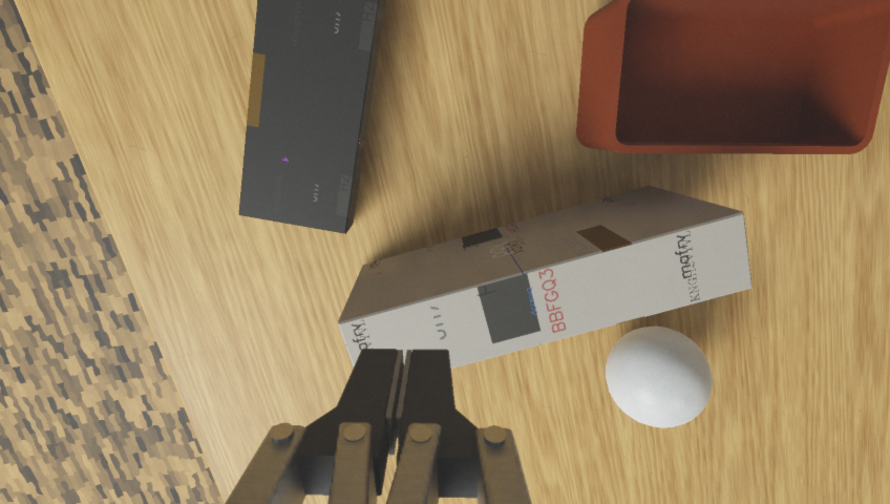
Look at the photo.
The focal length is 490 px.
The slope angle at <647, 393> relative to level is 36°.
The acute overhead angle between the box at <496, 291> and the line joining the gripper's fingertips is 15°.
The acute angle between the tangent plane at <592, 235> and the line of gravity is 0°.
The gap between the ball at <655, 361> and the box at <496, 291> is 4.2 cm.
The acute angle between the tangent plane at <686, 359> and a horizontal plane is 48°.
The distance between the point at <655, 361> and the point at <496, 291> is 11.6 cm.
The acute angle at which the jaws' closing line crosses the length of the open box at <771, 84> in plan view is 1°.
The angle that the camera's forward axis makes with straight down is 15°.
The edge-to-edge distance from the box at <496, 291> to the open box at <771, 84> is 2.1 cm.
